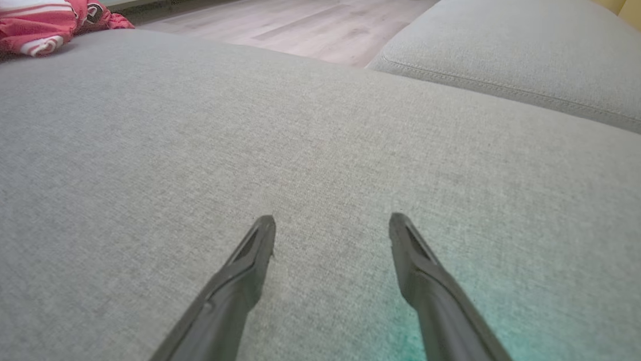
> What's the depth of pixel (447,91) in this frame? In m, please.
About 0.265m.
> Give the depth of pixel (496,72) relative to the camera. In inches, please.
About 15.9in.
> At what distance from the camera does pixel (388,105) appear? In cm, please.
About 22.0cm.
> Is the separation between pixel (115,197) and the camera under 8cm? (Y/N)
N.
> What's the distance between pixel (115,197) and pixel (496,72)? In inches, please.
About 18.5in.
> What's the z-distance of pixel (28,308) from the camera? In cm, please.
About 10.2cm.
